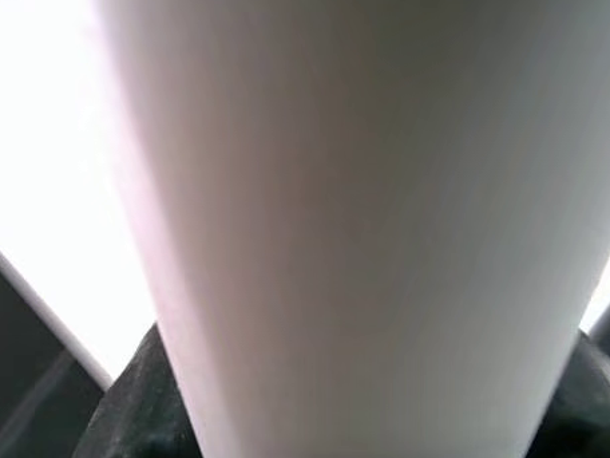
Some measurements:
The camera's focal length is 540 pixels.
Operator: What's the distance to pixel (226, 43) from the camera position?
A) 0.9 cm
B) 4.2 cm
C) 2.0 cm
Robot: B) 4.2 cm
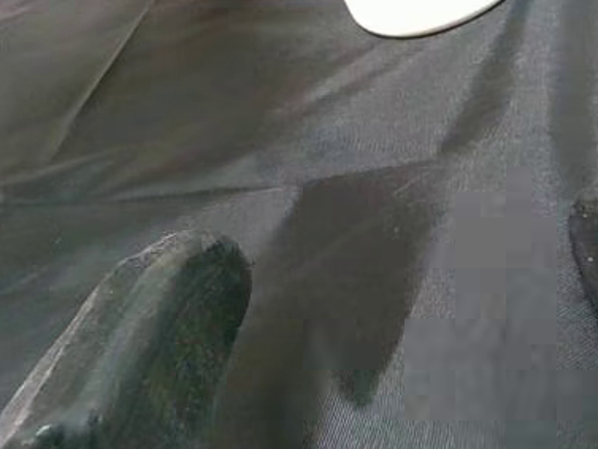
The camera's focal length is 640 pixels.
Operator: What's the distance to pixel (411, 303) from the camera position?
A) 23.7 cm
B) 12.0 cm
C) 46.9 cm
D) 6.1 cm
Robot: B) 12.0 cm
